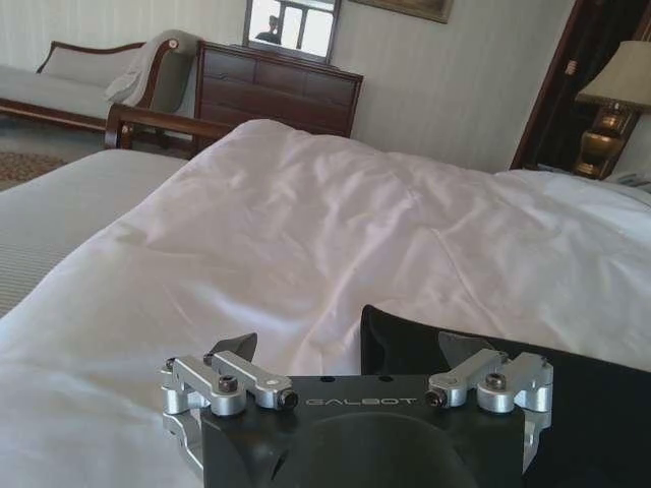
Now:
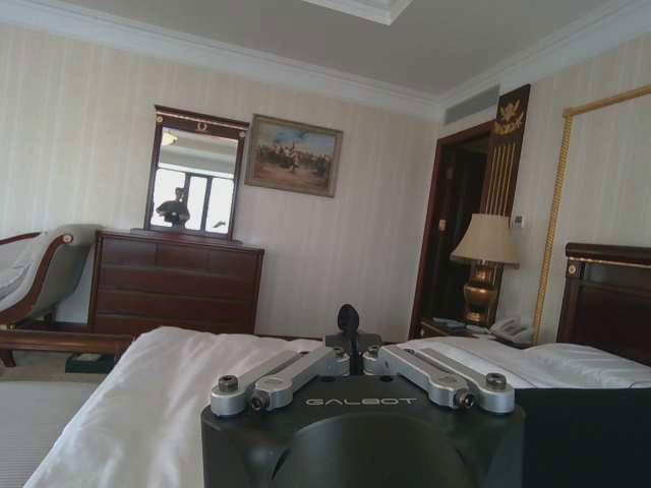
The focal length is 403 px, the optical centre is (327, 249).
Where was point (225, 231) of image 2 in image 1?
[323, 54]
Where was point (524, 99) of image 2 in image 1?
out of view
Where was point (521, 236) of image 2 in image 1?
out of view
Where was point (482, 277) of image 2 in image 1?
[610, 123]
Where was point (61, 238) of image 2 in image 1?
[167, 43]
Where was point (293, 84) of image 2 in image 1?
out of view
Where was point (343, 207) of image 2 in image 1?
[455, 37]
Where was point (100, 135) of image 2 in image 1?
out of view
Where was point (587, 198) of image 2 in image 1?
out of view
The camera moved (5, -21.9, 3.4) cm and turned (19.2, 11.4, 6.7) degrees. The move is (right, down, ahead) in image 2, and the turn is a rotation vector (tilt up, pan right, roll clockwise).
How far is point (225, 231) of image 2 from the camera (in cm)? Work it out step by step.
Same point in image 1: (323, 54)
Lens distortion: small
Without the rotation = (323, 54) rotated by (-19.2, -11.4, -6.7) degrees = (231, 206)
Parallax in y = 206 - 231 = -25 px
Pixels from centre = 206 - 249 = -43 px
Depth = (focal length * move down - pixels from centre * move ahead) / parallax = (403 * (-21.9) - (-43) * 3.4) / (-25) = (-8825.7 - (-146.2)) / (-25) = -8679.5 / (-25) = 347.2 cm
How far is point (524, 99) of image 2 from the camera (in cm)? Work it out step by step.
Same point in image 1: out of view, so can't triangulate
Depth by eye ≈ 275.5 cm
